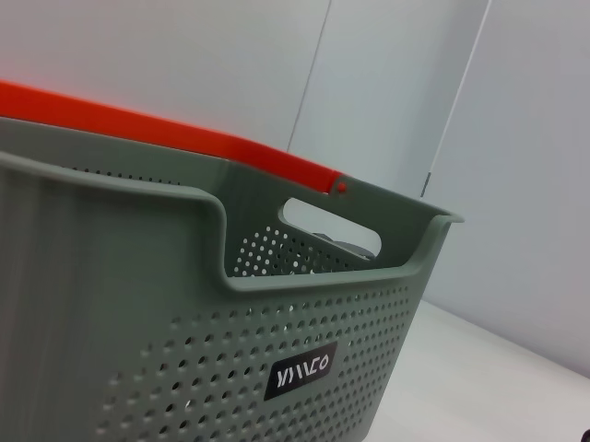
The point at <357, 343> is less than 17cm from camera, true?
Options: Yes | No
No
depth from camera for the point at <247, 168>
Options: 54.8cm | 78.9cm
54.8cm
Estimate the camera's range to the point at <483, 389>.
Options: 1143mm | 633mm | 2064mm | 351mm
633mm
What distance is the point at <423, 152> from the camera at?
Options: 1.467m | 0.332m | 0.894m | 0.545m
0.894m
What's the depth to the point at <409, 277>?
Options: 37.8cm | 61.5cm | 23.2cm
37.8cm
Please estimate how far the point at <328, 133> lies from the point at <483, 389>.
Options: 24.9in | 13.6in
13.6in
